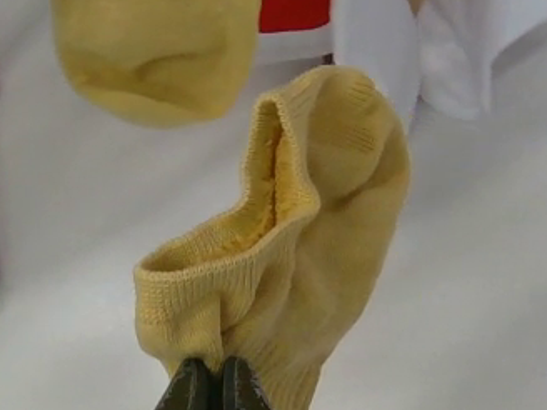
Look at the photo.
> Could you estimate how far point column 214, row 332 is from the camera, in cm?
13.2
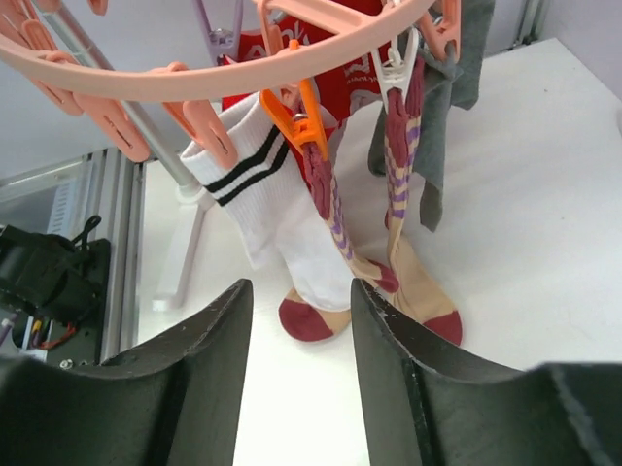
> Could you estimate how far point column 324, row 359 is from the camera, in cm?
41.5
